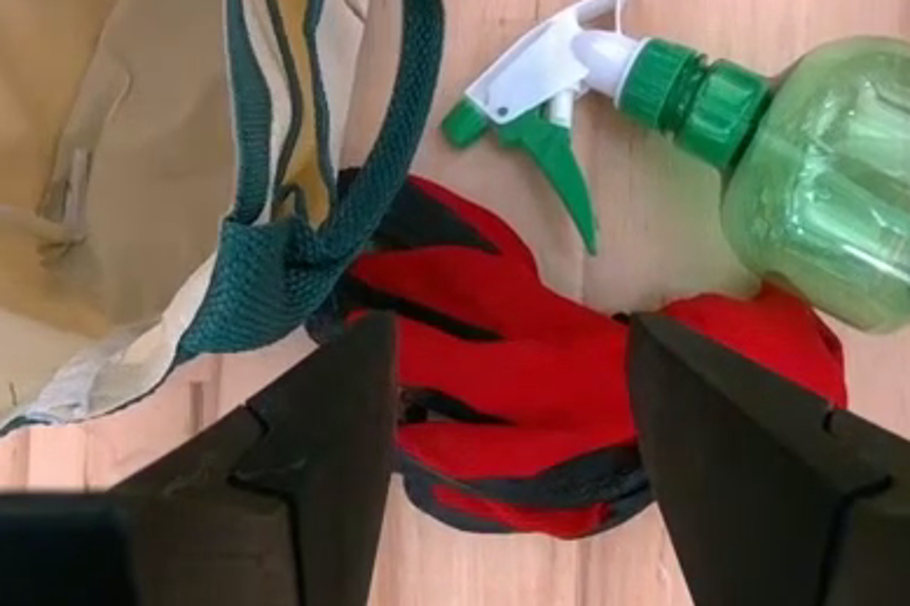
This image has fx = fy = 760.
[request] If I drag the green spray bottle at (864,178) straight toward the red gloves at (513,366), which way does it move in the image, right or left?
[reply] left
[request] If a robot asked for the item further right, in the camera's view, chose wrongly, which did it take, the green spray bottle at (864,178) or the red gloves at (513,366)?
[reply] the red gloves
